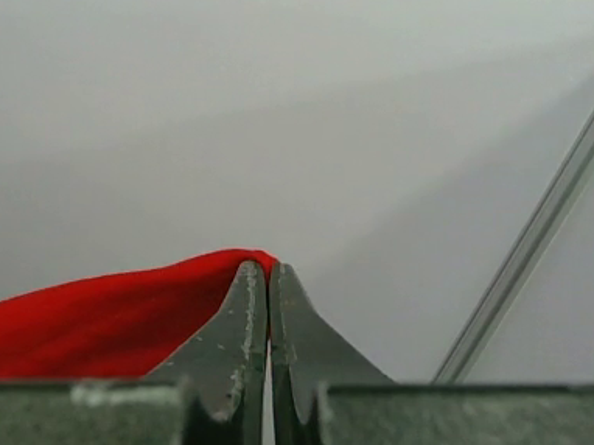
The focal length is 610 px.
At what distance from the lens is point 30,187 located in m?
0.839

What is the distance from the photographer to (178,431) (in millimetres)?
36

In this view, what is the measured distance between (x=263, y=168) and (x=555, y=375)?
43.0 centimetres

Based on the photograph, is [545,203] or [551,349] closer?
[551,349]

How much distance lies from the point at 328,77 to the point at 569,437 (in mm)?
761

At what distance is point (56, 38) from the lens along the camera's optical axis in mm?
769

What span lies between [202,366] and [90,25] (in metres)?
0.771

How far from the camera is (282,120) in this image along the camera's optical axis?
0.790m

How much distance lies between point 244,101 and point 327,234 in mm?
211

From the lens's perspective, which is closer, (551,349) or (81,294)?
(81,294)

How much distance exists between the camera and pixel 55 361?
0.517 feet

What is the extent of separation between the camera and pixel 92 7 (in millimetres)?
753

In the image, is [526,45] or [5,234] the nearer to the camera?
[526,45]

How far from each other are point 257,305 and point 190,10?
0.706 meters

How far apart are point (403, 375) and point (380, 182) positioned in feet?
0.965

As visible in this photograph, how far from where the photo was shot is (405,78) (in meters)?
0.765

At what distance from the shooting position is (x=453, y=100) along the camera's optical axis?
2.526 feet

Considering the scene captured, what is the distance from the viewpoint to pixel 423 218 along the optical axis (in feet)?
2.700

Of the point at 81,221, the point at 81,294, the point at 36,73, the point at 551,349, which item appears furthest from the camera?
the point at 81,221

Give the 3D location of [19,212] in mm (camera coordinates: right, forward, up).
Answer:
(-397, 853, 15)

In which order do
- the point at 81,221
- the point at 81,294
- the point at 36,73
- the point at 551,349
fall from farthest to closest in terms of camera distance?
1. the point at 81,221
2. the point at 36,73
3. the point at 551,349
4. the point at 81,294

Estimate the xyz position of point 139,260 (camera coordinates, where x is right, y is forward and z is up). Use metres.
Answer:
(-0.226, 0.867, -0.054)

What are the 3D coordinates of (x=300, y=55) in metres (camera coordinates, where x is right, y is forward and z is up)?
(0.004, 0.761, 0.211)
